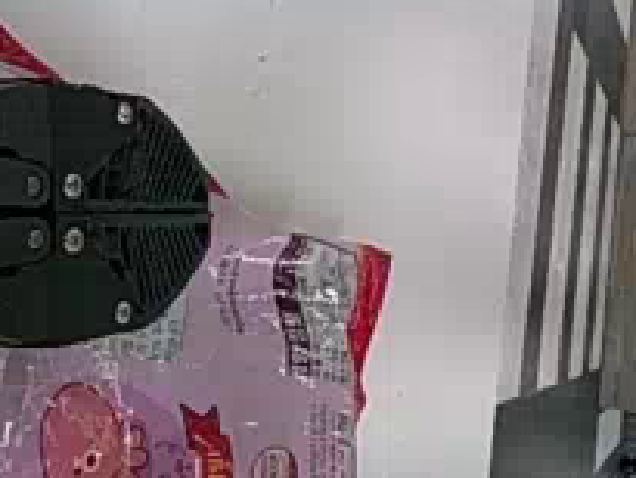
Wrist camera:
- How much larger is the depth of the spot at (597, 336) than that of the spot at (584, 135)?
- 1.17 m.
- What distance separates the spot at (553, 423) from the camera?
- The depth is 4.39 m.
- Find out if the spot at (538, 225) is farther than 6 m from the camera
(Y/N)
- N
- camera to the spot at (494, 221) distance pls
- It's roughly 0.56 m from the lens.
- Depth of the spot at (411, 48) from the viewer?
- 0.42 m, roughly.
